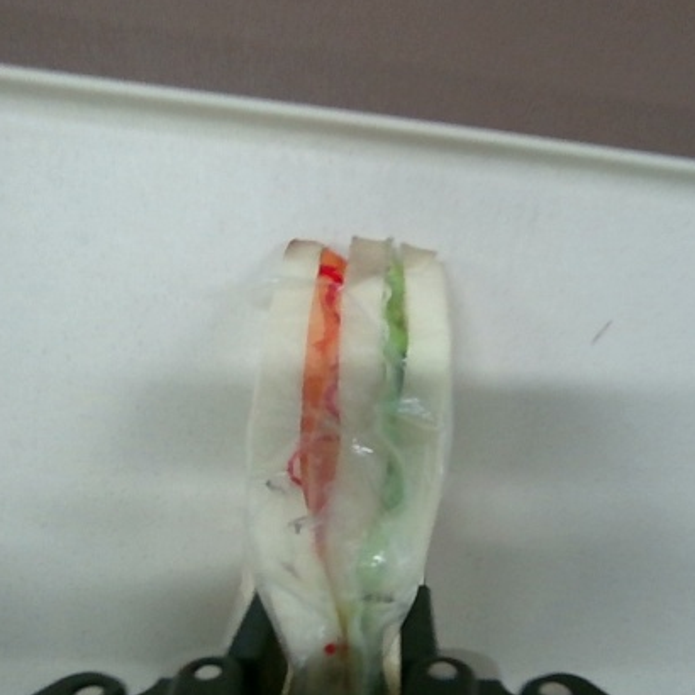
As shown by the wrist cam, the gripper reaches the sandwich at (x=351, y=451) in aim by moving up.
As shown by the wrist cam, the gripper reaches the tray at (x=50, y=334) in aim by moving up.
The left/right gap between the gripper fingers and the tray at (x=50, y=334) measures 3.7 inches left.
Moving straight along its axis, the tool tip reaches the level of the tray at (x=50, y=334) after 1.9 inches.
The distance between the camera and the sandwich at (x=351, y=451) comes out to 5.5 inches.
